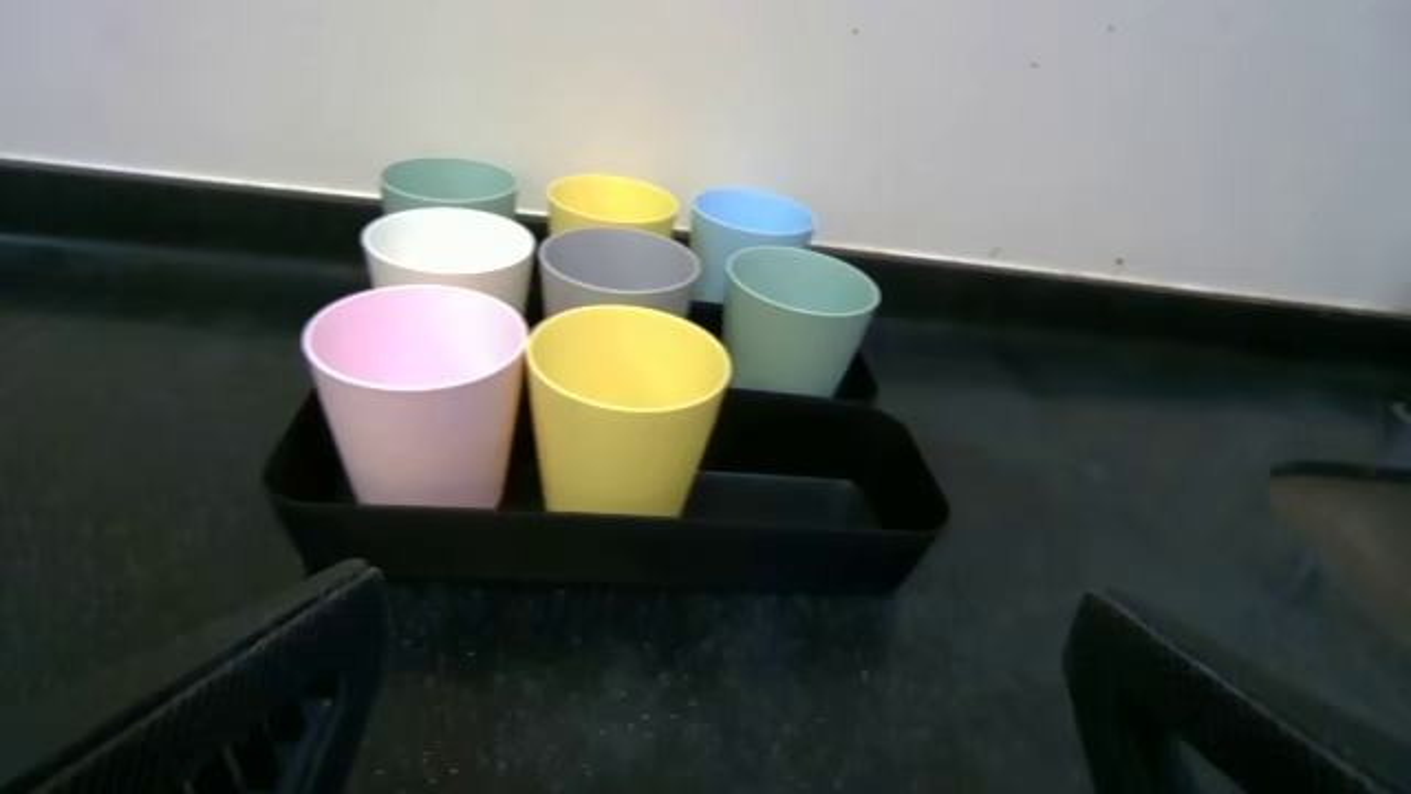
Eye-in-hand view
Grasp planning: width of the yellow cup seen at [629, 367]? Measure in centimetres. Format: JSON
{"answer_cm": 6.5}

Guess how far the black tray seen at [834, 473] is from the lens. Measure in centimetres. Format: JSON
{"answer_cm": 34.5}

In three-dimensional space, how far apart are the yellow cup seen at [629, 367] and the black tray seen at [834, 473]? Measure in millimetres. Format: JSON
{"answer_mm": 117}

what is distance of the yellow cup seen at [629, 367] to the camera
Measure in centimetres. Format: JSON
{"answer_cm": 29.6}

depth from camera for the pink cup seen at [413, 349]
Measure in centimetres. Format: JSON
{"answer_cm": 28.2}

